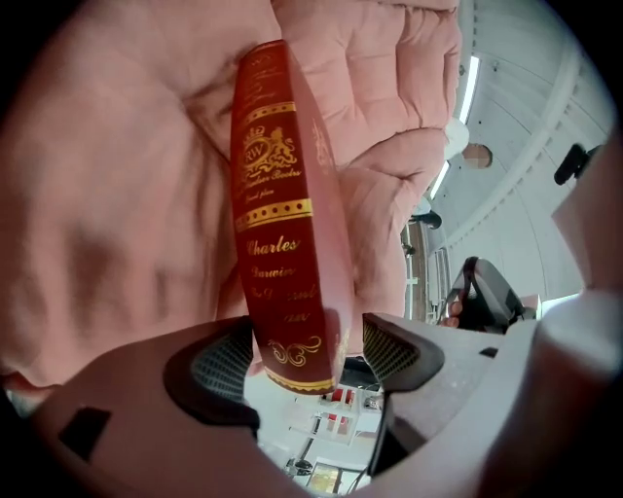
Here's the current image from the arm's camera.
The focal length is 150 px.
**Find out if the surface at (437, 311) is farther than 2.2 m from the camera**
yes

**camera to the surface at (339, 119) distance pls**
0.24 m

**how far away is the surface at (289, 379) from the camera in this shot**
0.07 m

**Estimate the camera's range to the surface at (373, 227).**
0.25 m

